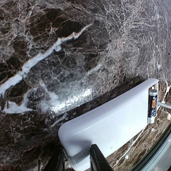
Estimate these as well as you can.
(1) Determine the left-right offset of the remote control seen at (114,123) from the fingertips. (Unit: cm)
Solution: Should be 3.1 centimetres to the right.
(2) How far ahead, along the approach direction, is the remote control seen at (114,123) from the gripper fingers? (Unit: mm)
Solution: Around 15 millimetres forward.
